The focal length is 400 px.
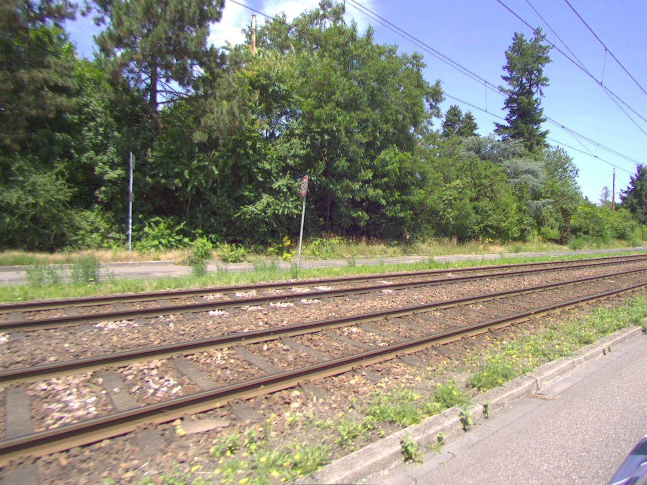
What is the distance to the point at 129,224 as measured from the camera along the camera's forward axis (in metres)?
15.7

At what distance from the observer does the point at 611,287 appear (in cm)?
1182

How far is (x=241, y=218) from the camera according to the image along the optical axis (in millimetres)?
17245

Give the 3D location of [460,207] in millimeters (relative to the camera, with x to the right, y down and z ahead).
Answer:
(9848, -2381, 28539)

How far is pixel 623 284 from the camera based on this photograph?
12618 millimetres

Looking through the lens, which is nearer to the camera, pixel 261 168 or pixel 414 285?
pixel 414 285

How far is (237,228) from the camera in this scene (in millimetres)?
18357

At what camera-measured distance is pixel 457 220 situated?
93.4ft

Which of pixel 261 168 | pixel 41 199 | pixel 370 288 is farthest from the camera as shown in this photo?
pixel 261 168

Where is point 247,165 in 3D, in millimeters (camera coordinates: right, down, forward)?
(-3197, -3167, 17104)

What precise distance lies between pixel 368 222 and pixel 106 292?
53.5ft

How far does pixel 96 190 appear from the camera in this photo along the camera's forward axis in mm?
17318

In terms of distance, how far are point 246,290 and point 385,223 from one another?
15373mm

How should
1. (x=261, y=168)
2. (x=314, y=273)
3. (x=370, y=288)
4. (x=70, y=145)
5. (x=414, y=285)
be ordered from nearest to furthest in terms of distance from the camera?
(x=370, y=288) < (x=414, y=285) < (x=314, y=273) < (x=70, y=145) < (x=261, y=168)

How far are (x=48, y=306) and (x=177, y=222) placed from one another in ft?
39.9

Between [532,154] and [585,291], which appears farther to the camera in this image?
[532,154]

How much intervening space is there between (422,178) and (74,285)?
19.3m

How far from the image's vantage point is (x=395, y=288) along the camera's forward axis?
9.97 meters

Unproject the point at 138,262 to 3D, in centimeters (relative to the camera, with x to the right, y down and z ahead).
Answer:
(-670, 70, 1474)

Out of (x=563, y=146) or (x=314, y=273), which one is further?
(x=563, y=146)

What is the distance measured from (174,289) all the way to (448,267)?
10.6 meters

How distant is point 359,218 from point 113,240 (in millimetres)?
12483

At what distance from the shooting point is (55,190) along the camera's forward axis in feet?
45.0
